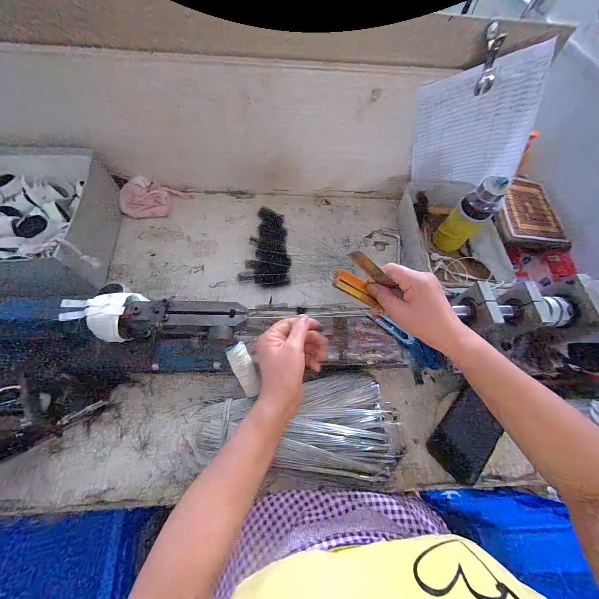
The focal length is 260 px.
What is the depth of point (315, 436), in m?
0.392
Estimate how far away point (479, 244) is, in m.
0.521
